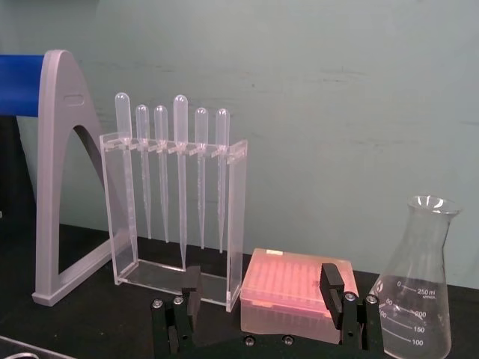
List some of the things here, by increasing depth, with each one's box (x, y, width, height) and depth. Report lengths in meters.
- glass erlenmeyer flask: [370, 196, 90, 163], 0.263 m
- pink pipette tip box: [240, 248, 118, 95], 0.285 m
- plastic transfer pipette: [216, 109, 14, 144], 0.292 m
- plastic transfer pipette: [195, 108, 13, 141], 0.298 m
- plastic transfer pipette: [174, 95, 14, 175], 0.298 m
- plastic transfer pipette: [154, 105, 15, 138], 0.307 m
- plastic transfer pipette: [135, 105, 16, 134], 0.315 m
- plastic transfer pipette: [115, 93, 23, 164], 0.316 m
- grey plastic stand: [32, 50, 79, 256], 0.321 m
- clear acrylic rack: [100, 93, 148, 219], 0.774 m

